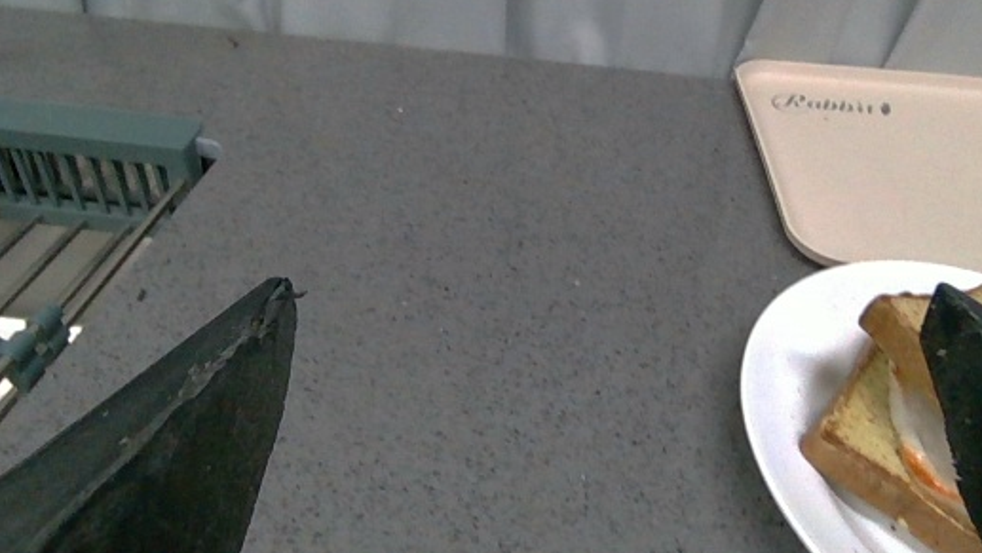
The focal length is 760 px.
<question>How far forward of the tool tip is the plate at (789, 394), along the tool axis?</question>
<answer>0.170 metres</answer>
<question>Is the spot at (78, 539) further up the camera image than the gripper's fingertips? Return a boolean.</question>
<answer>false</answer>
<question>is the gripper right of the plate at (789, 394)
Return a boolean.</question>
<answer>false</answer>
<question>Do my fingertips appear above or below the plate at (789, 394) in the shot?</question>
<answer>above</answer>
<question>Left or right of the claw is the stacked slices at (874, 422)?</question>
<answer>right</answer>
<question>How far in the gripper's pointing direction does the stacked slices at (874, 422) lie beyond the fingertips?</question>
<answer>0.146 metres</answer>
